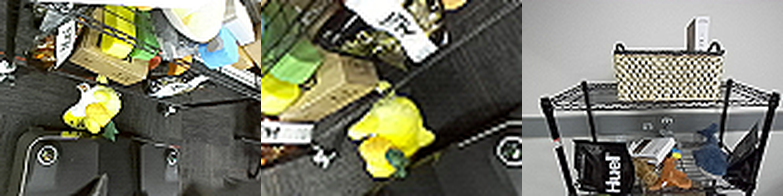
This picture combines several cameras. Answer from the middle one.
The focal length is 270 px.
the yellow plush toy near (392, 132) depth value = 76.3 cm
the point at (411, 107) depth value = 79.0 cm
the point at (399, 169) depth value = 69.6 cm
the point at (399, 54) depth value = 65.4 cm
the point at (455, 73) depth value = 86.9 cm
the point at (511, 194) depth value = 48.3 cm
